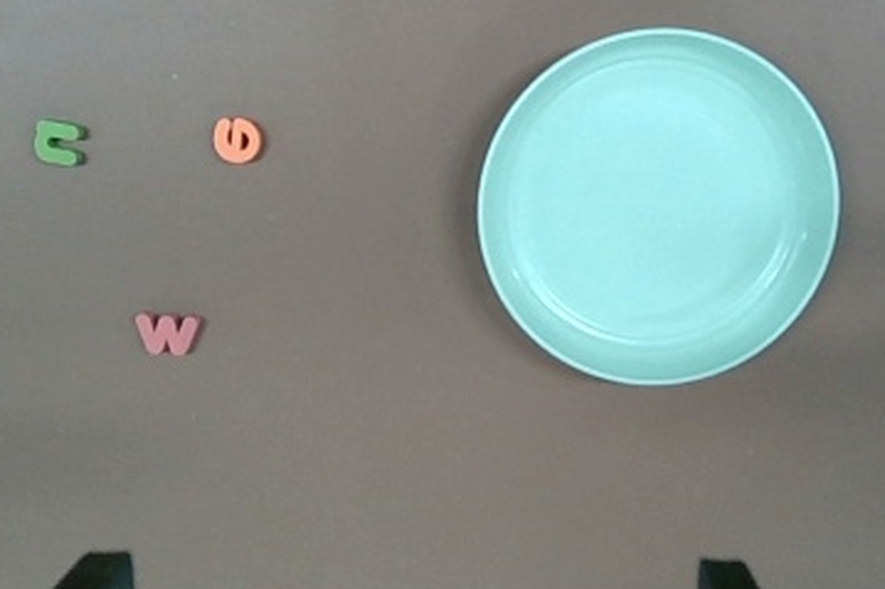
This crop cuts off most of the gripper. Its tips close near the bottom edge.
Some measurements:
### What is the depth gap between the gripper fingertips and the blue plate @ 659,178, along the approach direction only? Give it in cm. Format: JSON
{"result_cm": 38.1}

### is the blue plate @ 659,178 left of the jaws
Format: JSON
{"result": false}

